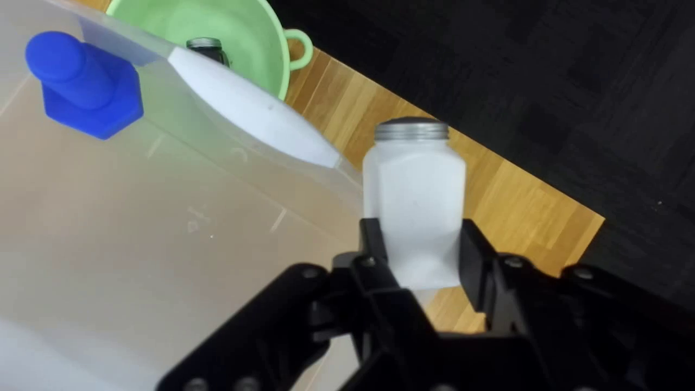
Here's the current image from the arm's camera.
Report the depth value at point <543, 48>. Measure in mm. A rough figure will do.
1225
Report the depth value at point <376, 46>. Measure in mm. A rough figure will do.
1163
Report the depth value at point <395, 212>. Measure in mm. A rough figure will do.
156
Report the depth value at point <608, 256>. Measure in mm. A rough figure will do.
1416
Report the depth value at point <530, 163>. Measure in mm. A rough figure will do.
1301
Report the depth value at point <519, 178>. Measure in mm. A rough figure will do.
456
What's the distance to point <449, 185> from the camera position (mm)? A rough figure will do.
157
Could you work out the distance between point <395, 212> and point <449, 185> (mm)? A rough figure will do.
24
